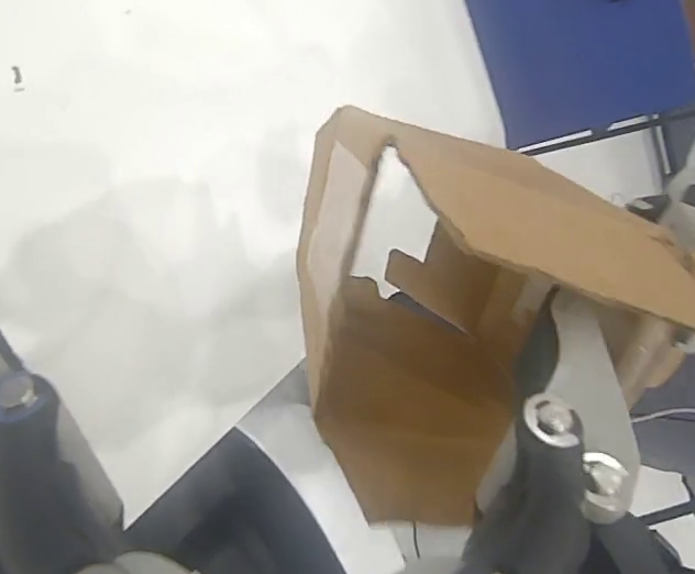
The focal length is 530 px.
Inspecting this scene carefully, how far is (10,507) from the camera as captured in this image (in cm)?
6.8

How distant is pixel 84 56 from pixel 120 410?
0.584 feet

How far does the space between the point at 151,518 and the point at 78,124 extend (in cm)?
19.8

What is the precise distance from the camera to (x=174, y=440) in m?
0.269

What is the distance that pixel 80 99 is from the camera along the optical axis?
245mm

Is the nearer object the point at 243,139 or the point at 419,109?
the point at 243,139

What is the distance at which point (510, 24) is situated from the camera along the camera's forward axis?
602 millimetres

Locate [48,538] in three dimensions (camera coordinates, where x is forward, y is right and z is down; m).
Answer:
(0.067, -0.040, 0.034)

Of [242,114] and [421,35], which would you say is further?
[421,35]

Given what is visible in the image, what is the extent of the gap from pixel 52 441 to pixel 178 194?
0.742ft

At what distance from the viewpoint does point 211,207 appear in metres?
0.301

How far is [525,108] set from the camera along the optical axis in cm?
63.7

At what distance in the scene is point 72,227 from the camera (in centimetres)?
23.7

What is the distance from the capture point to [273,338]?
33.0 centimetres

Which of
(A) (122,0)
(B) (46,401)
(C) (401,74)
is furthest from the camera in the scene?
(C) (401,74)

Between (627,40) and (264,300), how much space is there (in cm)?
51.7

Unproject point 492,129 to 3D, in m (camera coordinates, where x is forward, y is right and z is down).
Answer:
(0.617, 0.166, -0.182)
